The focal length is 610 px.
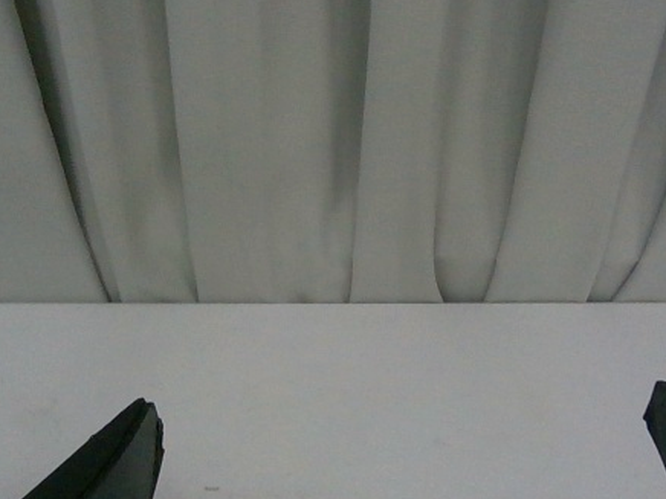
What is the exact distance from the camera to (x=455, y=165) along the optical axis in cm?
49.8

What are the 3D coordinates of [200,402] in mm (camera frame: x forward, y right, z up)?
(475, -104, -121)

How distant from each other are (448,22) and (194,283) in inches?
12.80

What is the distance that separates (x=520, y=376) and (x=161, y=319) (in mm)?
326

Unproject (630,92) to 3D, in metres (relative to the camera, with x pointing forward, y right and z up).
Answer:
(0.437, 0.212, 0.112)

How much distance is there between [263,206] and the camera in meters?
0.516

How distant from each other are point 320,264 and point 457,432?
197mm

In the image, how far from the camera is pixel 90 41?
43.4 centimetres

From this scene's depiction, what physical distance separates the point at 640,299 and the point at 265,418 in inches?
15.06

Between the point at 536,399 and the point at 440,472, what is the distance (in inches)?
4.52

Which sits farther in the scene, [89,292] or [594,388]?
[89,292]

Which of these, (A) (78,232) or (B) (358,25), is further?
(A) (78,232)

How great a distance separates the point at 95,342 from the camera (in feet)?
1.767

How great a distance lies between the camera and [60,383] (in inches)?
19.41

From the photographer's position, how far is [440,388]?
48.9cm

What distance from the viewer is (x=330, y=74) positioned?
1.502 feet

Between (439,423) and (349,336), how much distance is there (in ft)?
0.414

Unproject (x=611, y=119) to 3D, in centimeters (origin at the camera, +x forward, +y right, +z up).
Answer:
(45.0, 20.5, 9.5)

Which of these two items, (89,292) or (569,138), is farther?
(89,292)

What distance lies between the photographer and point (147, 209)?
0.534 metres

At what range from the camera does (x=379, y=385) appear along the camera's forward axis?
49.2 centimetres
